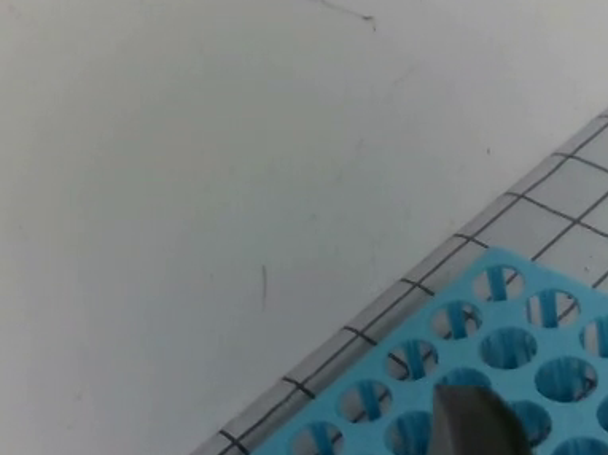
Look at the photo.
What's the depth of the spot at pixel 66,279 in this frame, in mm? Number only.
428
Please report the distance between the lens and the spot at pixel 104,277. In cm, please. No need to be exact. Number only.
44
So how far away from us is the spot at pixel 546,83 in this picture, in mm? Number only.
619
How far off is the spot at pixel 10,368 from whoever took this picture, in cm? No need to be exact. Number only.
42
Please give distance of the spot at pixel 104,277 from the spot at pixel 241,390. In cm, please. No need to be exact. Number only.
12
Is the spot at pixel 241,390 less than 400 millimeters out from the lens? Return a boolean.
false
